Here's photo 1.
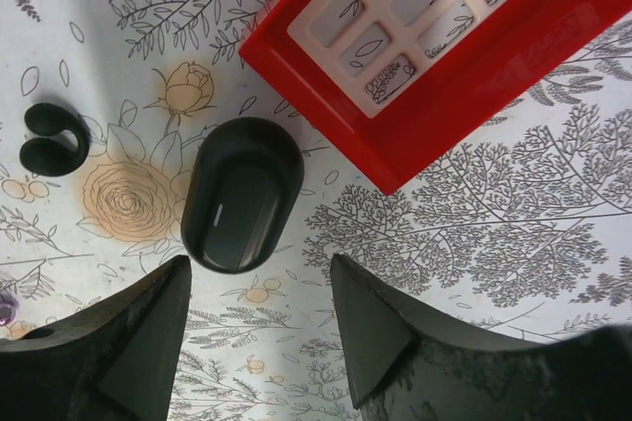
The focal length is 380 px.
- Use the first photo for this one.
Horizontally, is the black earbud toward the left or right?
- left
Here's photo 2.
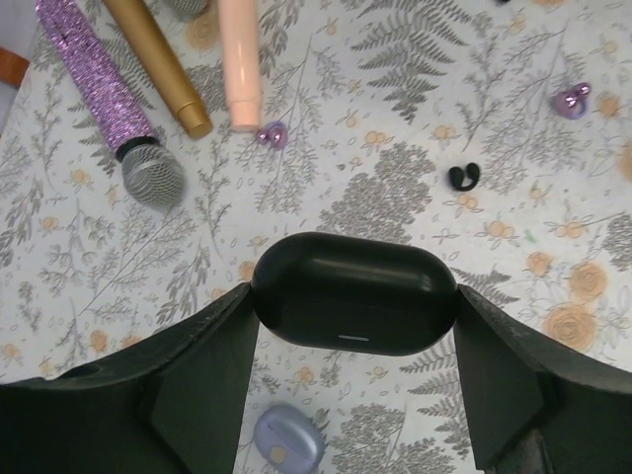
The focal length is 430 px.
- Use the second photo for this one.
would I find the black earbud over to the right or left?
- right
